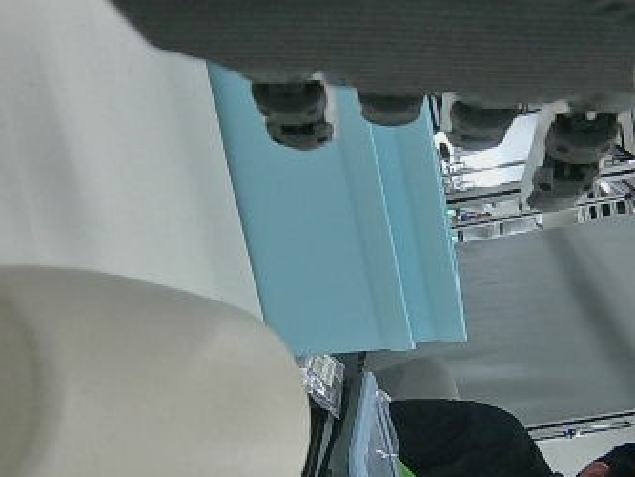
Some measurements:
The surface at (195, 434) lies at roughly 195 millimeters from the camera.
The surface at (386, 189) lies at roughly 520 millimeters from the camera.
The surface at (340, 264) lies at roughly 529 millimeters from the camera.
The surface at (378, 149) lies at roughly 518 millimeters from the camera.
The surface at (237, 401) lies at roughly 208 millimeters from the camera.
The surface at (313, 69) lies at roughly 96 millimeters from the camera.
